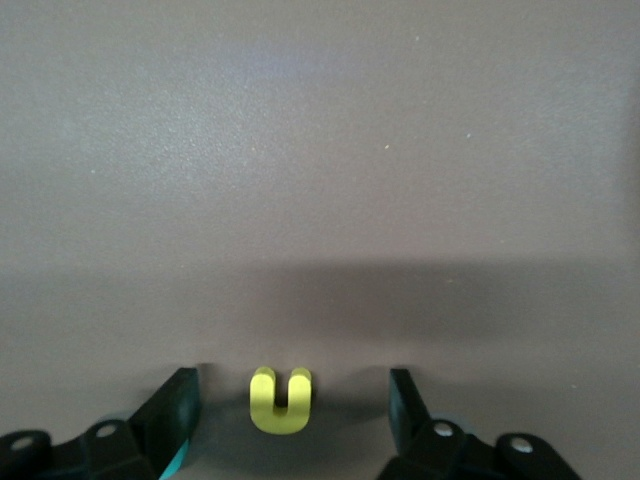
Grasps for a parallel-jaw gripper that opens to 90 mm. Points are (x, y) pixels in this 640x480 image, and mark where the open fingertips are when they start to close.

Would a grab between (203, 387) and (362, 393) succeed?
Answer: Yes

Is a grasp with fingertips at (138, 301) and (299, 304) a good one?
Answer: No

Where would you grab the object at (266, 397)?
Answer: [[225, 393], [339, 397]]

